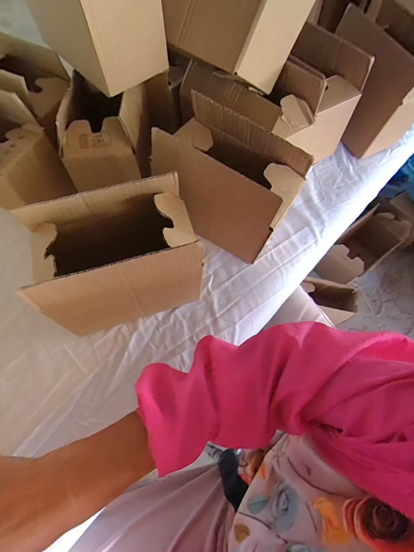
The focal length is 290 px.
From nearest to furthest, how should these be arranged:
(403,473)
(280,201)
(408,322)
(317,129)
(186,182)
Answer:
(403,473)
(280,201)
(186,182)
(317,129)
(408,322)

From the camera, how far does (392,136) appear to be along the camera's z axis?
61.2 centimetres

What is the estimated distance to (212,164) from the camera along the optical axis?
0.317 metres

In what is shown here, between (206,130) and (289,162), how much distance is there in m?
0.119

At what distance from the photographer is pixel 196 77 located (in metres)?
0.413

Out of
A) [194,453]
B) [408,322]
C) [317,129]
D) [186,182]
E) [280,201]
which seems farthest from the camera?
[408,322]

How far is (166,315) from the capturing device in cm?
41.1

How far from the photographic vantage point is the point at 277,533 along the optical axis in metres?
0.264

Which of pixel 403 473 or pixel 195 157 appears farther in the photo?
pixel 195 157

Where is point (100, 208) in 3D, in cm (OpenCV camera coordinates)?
(-11.6, -7.3, 31.5)

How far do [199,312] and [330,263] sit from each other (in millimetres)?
821

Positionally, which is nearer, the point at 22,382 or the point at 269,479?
the point at 269,479

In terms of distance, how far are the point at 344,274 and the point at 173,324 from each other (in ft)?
2.839

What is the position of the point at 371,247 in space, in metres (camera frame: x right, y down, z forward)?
(0.707, -0.122, 1.245)

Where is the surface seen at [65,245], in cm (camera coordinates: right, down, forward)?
(-15.8, -3.4, 32.2)

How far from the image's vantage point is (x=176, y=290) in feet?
1.152

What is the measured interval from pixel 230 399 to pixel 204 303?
19.0cm

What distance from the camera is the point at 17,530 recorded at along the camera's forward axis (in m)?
0.189

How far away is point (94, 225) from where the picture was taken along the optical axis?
32.5 cm

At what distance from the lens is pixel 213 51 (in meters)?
0.342

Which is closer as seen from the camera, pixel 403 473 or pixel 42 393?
pixel 403 473

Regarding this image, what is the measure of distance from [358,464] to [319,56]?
544mm

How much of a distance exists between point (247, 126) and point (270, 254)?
0.192m
